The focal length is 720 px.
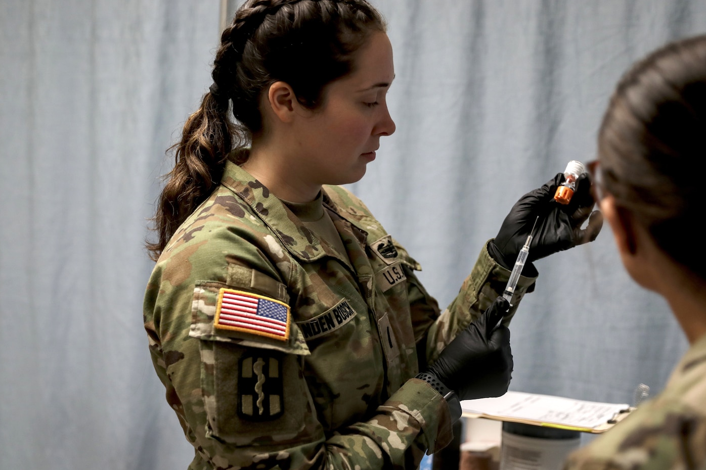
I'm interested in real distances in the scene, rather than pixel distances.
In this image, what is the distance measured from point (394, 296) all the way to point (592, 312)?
824 millimetres

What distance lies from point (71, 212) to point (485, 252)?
153 centimetres

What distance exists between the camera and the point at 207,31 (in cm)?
215

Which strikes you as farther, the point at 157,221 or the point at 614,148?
the point at 157,221

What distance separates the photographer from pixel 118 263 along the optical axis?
2.24m

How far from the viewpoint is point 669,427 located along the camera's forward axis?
49 centimetres

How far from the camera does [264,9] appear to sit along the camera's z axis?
1.05 meters

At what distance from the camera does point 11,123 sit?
7.65 ft

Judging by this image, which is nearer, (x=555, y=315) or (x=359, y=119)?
(x=359, y=119)

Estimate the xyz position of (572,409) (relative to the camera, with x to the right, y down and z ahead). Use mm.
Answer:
(483, 384, 1585)

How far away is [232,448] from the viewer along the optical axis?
89 centimetres

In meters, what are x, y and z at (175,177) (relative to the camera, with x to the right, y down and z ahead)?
(-0.27, -0.09, 1.12)

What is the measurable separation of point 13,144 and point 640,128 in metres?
2.23

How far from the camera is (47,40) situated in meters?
2.28

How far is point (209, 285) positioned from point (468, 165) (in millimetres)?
1180

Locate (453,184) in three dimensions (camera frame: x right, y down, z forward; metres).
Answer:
(0.27, -0.14, 1.96)

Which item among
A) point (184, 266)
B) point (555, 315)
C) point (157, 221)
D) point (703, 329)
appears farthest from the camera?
point (555, 315)

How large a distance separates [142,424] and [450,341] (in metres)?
1.33

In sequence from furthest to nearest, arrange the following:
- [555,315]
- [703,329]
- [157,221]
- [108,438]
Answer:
[108,438], [555,315], [157,221], [703,329]

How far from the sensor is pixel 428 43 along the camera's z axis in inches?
77.8

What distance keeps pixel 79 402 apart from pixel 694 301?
2.13 metres

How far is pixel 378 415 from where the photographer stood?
3.36 feet

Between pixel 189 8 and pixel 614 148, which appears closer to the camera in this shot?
pixel 614 148
